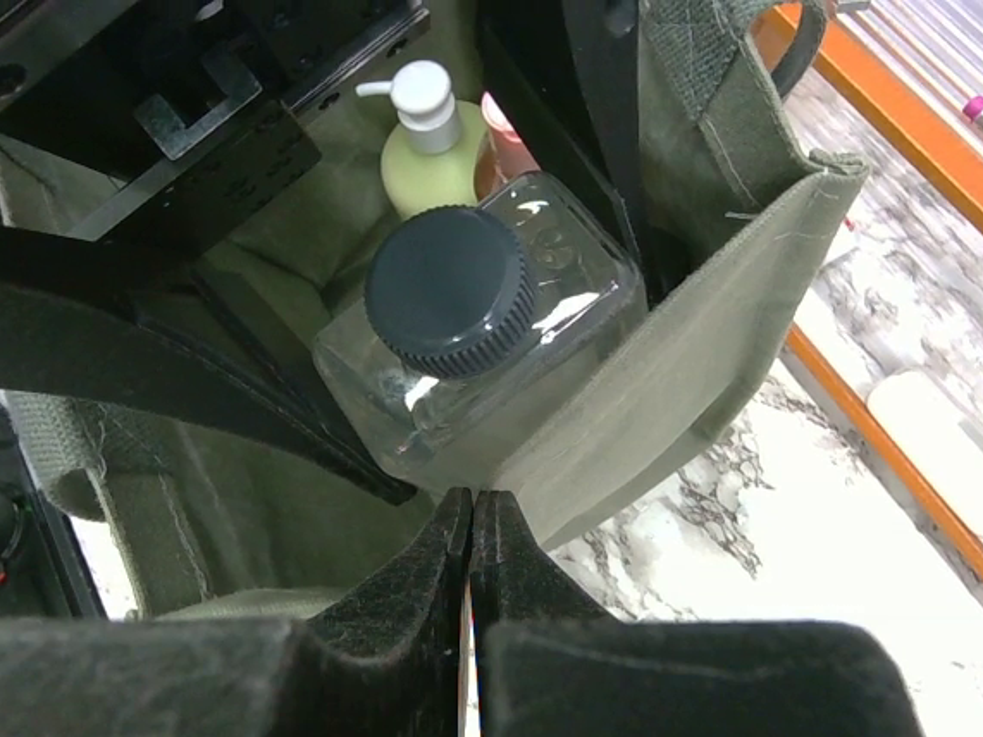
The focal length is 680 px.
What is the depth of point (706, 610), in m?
0.408
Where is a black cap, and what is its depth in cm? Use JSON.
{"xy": [450, 293], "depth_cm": 13.7}
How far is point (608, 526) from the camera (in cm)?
42.9
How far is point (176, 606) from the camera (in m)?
0.163
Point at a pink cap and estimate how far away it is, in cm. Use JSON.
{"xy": [978, 104], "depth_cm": 29.3}
